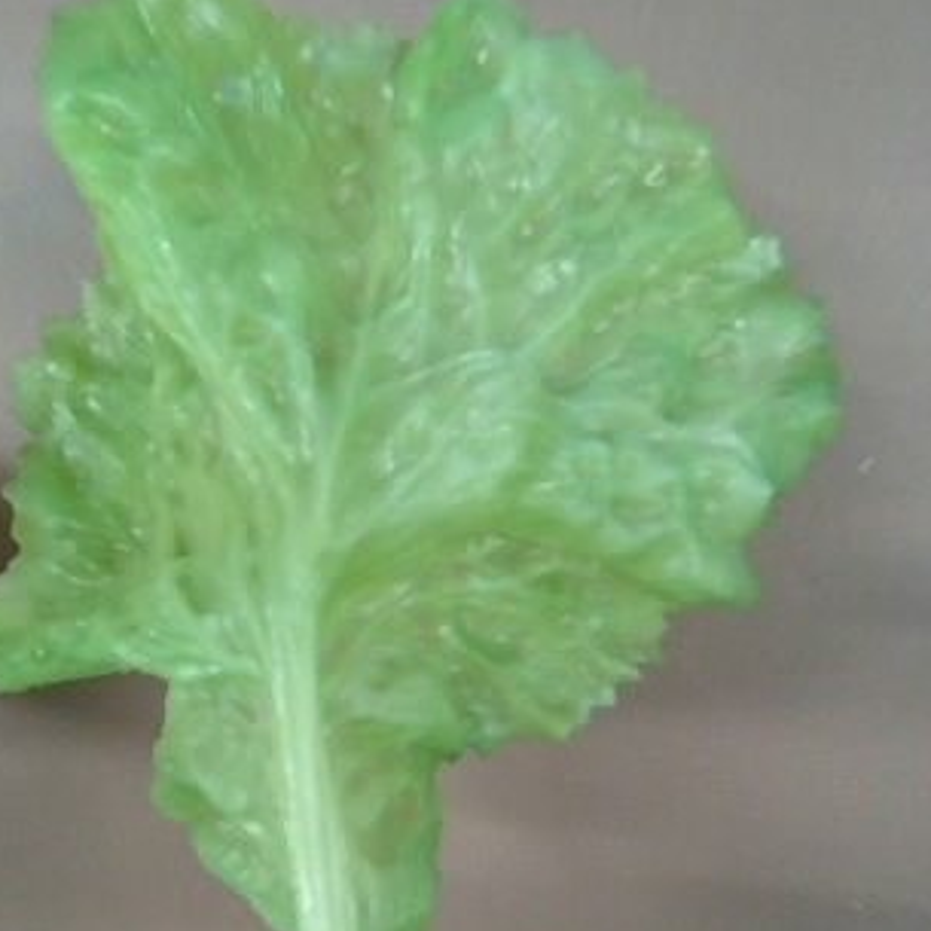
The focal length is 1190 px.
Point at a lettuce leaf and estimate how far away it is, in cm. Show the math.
Position in the image: (434, 383)
Opposite edges: (70, 680), (616, 70)
Apparent size = √((616 - 70)² + (680 - 70)²) = 819 px
Real size ≈ 11.3 cm
Distance from the camera = focal length · real size / apparent size = 1190 · 11.3 / 819 = 16.4 cm
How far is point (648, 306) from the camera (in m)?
0.159
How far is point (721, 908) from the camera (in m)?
0.257
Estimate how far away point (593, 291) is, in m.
0.156
